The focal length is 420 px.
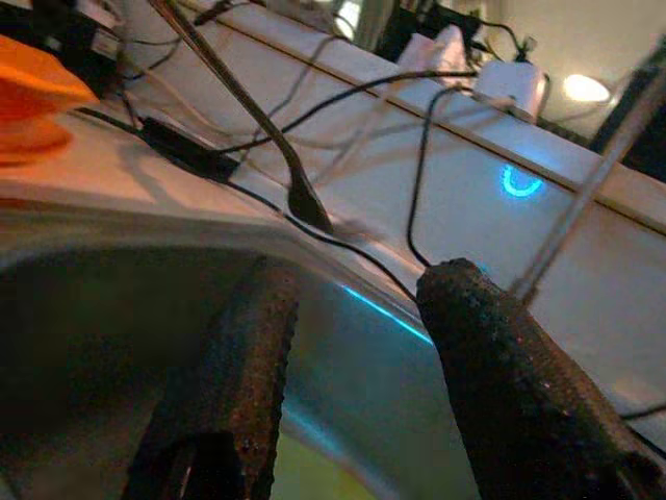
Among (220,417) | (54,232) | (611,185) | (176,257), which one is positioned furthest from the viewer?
(611,185)

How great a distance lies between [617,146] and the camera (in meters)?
0.387

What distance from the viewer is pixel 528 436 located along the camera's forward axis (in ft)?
0.199

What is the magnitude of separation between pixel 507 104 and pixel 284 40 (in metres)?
0.299

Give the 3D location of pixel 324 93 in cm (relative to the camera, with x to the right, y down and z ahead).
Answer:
(-1.0, -19.6, 53.8)

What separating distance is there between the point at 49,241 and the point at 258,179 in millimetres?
374

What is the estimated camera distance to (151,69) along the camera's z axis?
649 mm

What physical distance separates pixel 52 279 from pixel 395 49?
506 mm

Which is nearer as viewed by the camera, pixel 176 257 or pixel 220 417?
pixel 220 417

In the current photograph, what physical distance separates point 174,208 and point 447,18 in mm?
425

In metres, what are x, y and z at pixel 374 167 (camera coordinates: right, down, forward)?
(0.052, -0.097, 0.520)

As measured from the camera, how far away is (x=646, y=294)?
42.3cm

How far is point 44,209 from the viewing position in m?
0.242

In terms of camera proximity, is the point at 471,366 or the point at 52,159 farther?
the point at 52,159

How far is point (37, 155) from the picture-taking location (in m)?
0.290

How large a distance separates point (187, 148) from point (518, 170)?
1.365ft

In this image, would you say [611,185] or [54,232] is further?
[611,185]

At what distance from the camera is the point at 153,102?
64.5cm

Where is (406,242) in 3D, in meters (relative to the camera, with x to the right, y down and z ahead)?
(0.091, -0.003, 0.509)

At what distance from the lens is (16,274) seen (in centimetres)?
19.9

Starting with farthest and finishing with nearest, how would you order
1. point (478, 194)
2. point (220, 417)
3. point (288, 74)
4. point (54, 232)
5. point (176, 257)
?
point (288, 74)
point (478, 194)
point (176, 257)
point (54, 232)
point (220, 417)

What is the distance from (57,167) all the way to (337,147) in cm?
31.5

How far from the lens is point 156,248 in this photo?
11.67 inches
